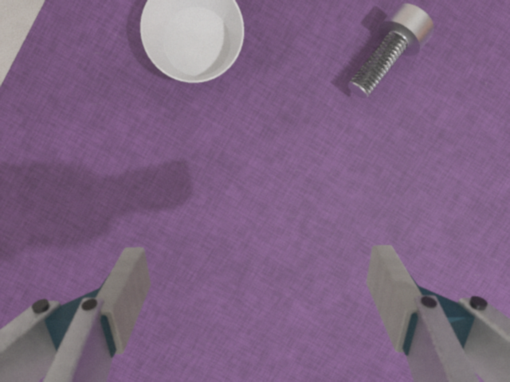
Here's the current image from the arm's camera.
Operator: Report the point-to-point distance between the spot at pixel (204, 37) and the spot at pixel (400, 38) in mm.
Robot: 157
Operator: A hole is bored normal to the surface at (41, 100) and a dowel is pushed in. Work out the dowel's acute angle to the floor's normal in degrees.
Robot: 0
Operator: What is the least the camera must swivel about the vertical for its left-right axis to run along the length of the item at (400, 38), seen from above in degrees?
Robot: 51
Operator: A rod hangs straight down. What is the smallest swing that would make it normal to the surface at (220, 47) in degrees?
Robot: 0
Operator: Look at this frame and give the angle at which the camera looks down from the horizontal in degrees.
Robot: 84
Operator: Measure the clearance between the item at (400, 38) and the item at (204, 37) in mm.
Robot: 91
